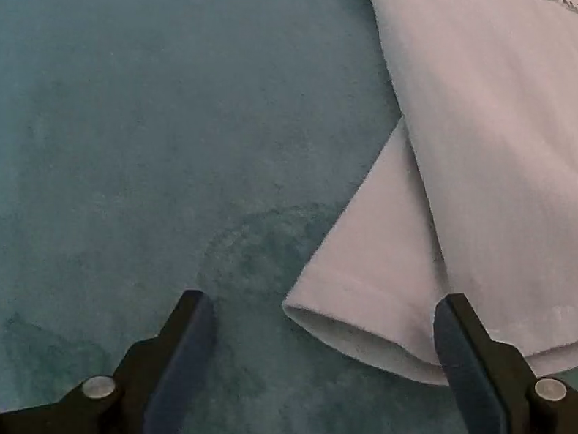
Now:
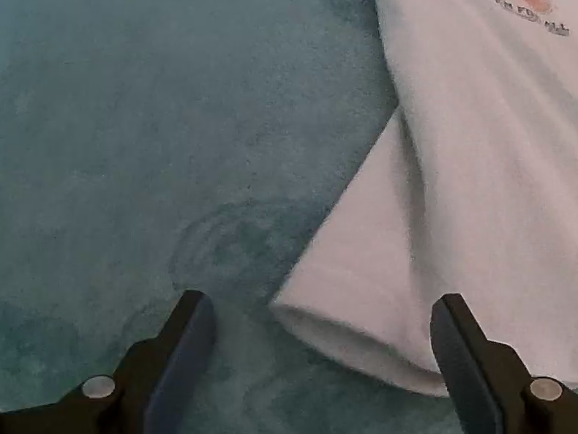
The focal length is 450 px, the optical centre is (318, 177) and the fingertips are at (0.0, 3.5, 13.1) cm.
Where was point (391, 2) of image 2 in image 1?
out of view
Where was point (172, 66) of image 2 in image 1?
[189, 79]
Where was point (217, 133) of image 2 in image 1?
[238, 144]
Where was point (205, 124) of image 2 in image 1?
[225, 135]
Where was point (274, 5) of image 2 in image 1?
[289, 8]
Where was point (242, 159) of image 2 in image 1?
[265, 169]
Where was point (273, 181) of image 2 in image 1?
[297, 188]
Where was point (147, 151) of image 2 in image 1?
[167, 168]
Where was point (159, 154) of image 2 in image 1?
[179, 170]
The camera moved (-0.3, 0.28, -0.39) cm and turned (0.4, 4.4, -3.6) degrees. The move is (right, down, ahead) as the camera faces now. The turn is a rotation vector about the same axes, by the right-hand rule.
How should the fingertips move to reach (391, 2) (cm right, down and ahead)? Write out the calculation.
In image 1: out of view, so can't triangulate
Depth by eye ≈ 22.3 cm
Right of the camera ≈ 3.9 cm
Down from the camera ≈ -9.2 cm
From the fingertips = (right, down, depth) − fingertips = (3.9, -9.2, 22.3) − (0.0, 3.5, 13.1) = (3.9, -12.7, 9.2) cm
Between the fingers? no
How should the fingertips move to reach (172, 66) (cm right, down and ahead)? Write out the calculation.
In image 1: (189, 79)
Lens distortion: too large to triangulate
Depth by eye ≈ 16.2 cm
Right of the camera ≈ -5.6 cm
Down from the camera ≈ -4.2 cm
From the fingertips = (right, down, depth) − fingertips = (-5.6, -4.2, 16.2) − (0.0, 3.5, 13.1) = (-5.6, -7.7, 3.1) cm
Between the fingers? no
